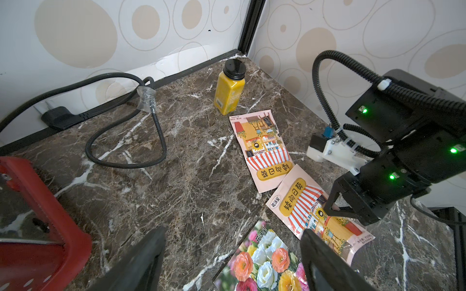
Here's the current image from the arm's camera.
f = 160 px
[request] Before I do anything, I need to know how wide the yellow bottle at <229, 93> is. Use a full sentence.
[reply] The physical width of the yellow bottle at <229, 93> comes out to 5.3 cm.
[request] Of the marble table at <188, 188> and the red toaster at <37, 227>, which has the smaller depth? Use a full sentence.
[reply] Between the red toaster at <37, 227> and the marble table at <188, 188>, the nearer to the camera turns out to be the red toaster.
[request] Can you see whether the yellow bottle at <229, 93> or the flower packet at <262, 262> is farther from the camera? Use a full sentence.
[reply] Comparing the flower packet at <262, 262> and the yellow bottle at <229, 93>, the more distant object is the yellow bottle.
